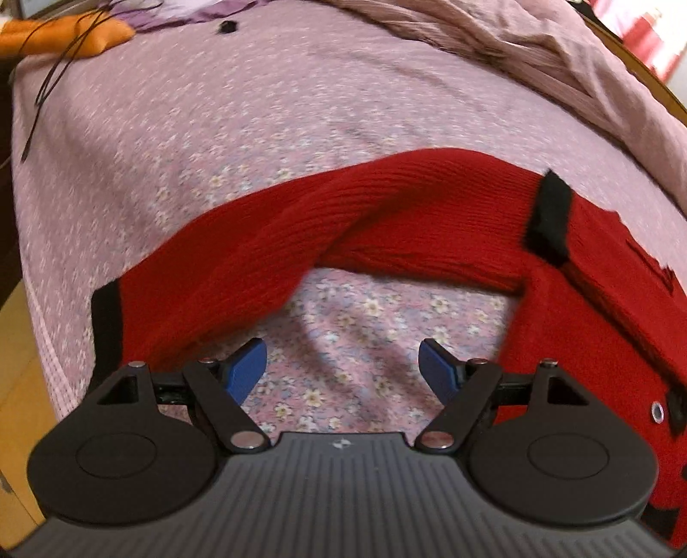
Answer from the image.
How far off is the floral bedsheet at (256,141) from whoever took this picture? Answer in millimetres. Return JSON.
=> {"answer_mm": 239}
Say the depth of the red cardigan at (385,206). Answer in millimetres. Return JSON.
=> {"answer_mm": 194}
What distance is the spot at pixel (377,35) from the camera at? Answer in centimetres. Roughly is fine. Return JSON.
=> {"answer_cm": 46}
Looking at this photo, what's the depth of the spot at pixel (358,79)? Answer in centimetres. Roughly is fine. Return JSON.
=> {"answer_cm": 34}
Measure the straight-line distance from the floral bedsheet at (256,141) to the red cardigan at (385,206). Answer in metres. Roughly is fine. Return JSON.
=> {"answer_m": 0.12}
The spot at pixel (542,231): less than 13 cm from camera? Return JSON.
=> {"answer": false}
